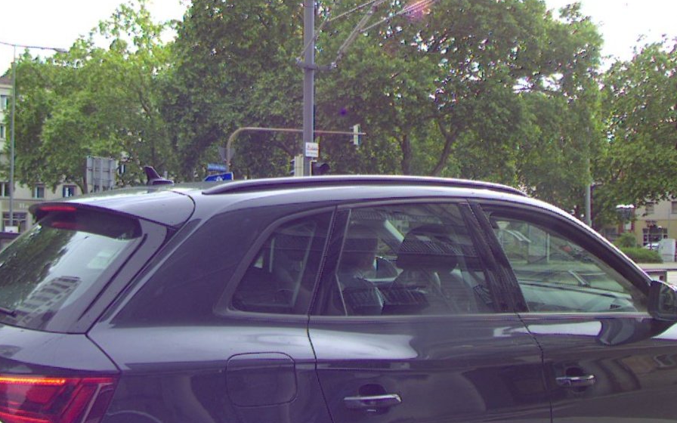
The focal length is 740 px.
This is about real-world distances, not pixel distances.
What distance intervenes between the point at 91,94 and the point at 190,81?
1600 centimetres

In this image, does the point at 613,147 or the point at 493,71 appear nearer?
the point at 493,71

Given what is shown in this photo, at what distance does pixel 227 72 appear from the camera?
4586cm

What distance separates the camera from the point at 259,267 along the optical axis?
2.45 metres

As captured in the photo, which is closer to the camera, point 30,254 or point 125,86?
point 30,254

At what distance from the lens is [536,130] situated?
43.6m

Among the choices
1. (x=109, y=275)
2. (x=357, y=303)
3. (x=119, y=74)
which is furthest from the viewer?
(x=119, y=74)

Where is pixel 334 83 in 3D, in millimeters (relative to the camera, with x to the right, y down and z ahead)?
(-292, -6106, 37418)

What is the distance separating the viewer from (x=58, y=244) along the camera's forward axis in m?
2.74

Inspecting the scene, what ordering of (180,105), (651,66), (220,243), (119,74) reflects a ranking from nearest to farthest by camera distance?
(220,243) < (180,105) < (119,74) < (651,66)

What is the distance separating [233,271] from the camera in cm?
224

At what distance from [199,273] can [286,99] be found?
1610 inches

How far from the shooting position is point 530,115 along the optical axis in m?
42.7

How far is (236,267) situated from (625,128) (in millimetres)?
82937

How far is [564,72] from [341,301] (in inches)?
1731

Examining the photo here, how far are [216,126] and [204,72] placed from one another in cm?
380

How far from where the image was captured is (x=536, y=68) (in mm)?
51333

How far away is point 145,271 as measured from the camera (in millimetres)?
2129

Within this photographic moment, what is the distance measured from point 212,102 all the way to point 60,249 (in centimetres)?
4289

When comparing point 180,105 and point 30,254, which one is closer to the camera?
point 30,254

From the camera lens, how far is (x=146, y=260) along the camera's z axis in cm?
213

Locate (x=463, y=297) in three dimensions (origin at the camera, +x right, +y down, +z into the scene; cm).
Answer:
(46, 31, 289)

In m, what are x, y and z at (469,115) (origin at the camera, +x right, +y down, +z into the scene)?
(7.49, -5.35, 45.01)
